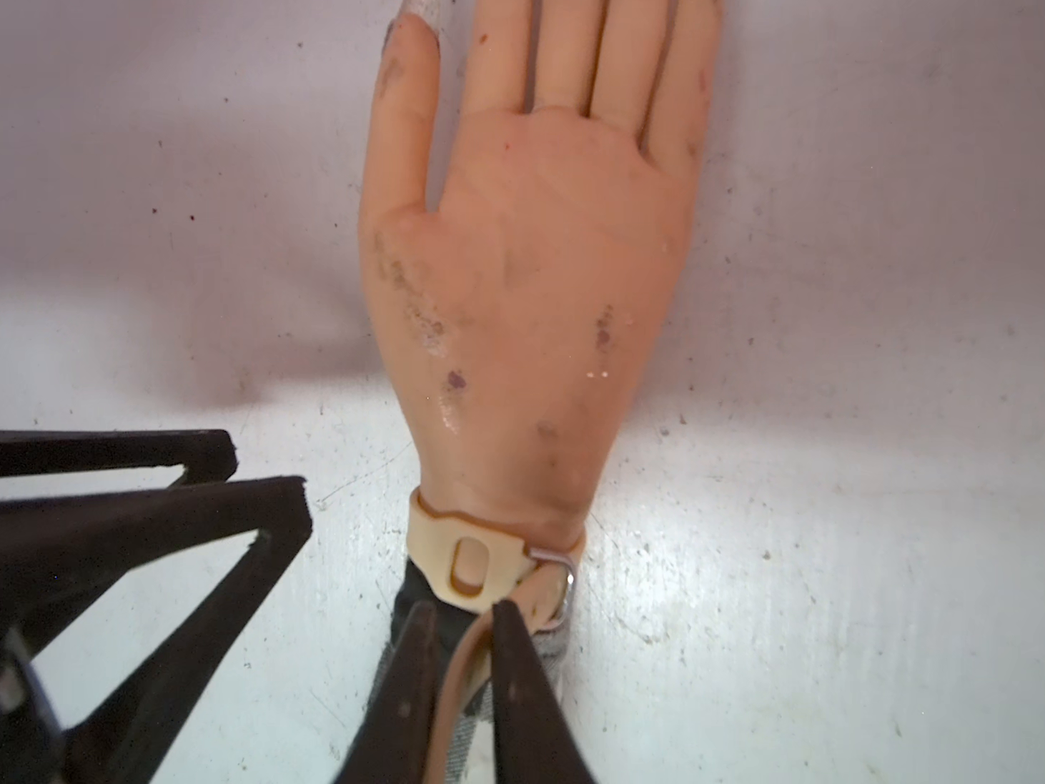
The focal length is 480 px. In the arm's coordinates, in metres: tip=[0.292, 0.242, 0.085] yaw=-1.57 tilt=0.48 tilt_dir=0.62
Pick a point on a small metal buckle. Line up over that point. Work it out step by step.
Small metal buckle: at (545, 556)
Spot straight below the gripper: (513, 556)
Offset right in the image ~ 0.007 m
Offset up in the image ~ -0.002 m
Image right, in the arm's axes = (cos(yaw), sin(yaw)) = (cos(-1.57), sin(-1.57)) = (0.001, -1.000)
Image up, in the arm's axes = (-sin(yaw), cos(yaw)) = (1.000, 0.001)
Move = offset right * image right + offset up * image up = 0.007 * (0.001, -1.000) + (-0.002) * (1.000, 0.001) = (-0.002, -0.007) m
New position = tip + move = (0.292, 0.242) + (-0.002, -0.007) = (0.290, 0.235) m
Distance to move = sqrt((-0.002)**2 + (-0.007)**2) = 0.007 m
Lined up already (within 0.02 m)? 0.007 < 0.02, so yes
